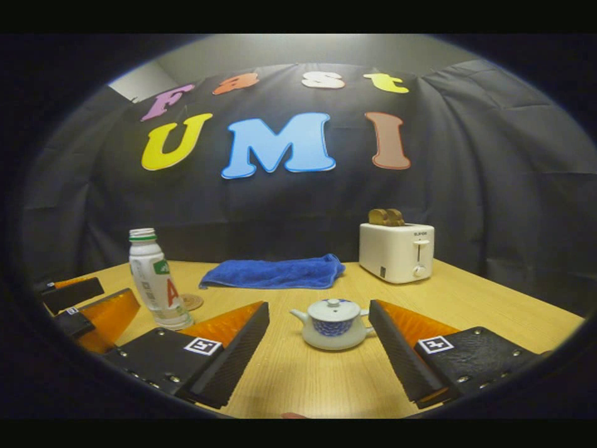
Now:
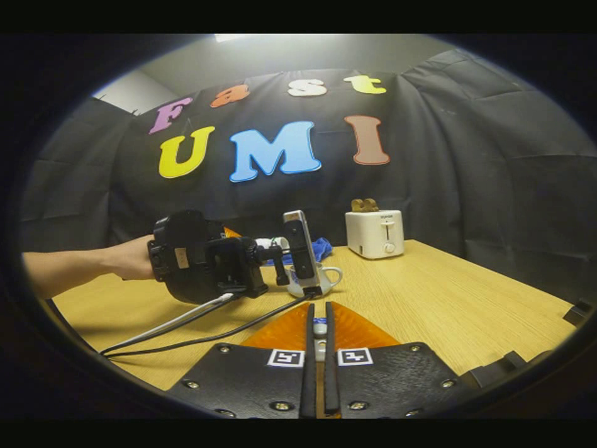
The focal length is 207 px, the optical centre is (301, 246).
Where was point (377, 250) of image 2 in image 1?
[404, 274]
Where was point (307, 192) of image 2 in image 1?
[315, 195]
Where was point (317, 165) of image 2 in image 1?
[330, 164]
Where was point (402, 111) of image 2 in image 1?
[424, 113]
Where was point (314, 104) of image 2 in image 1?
[331, 96]
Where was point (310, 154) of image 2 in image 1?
[323, 150]
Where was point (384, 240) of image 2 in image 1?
[414, 261]
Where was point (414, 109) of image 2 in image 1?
[437, 112]
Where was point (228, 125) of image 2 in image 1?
[228, 113]
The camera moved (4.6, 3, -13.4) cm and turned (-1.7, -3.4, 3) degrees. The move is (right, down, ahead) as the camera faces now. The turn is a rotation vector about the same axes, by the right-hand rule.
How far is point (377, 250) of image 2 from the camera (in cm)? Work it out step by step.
Match in image 1: (404, 274)
Lens distortion: too large to triangulate
Depth ≈ 52.7 cm
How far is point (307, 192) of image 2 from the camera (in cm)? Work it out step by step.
Match in image 1: (315, 195)
Lens distortion: too large to triangulate
Depth ≈ 72.2 cm
